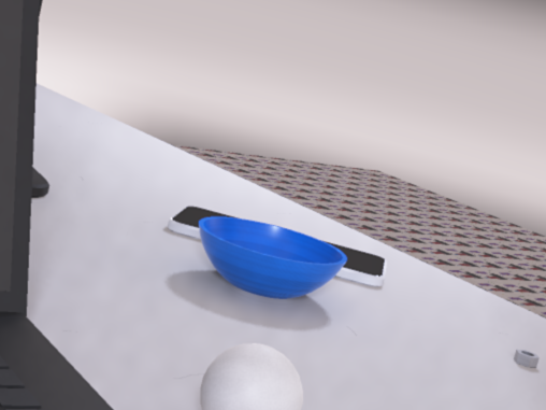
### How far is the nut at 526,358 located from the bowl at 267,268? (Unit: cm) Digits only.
16.8

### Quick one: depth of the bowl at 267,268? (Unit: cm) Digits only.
70.7

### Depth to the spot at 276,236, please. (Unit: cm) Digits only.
79.4

